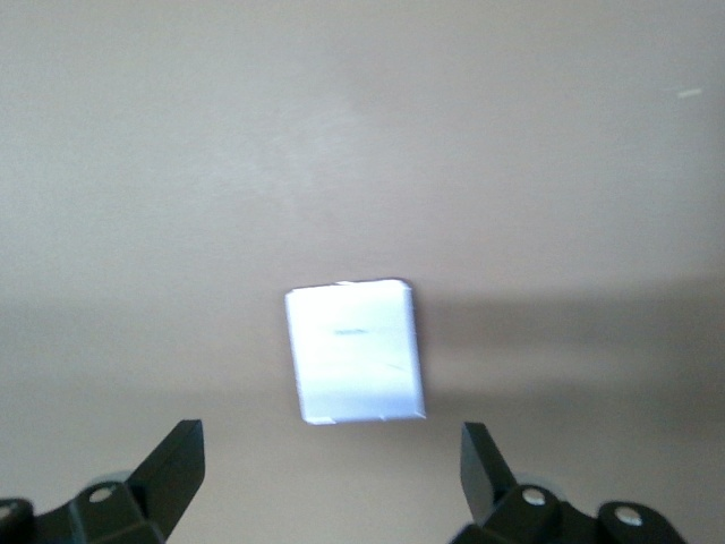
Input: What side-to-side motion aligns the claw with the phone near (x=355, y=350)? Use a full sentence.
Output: For the fingers to line up with the phone near (x=355, y=350), the hand should shift 0.5 centimeters right.
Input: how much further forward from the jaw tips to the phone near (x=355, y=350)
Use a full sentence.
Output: The forward offset of the phone near (x=355, y=350) from the gripper's fingertips along the approach axis is 11.0 centimeters.
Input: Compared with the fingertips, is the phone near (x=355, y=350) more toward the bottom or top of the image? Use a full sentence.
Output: The phone near (x=355, y=350) is closer to the top edge than the fingertips.
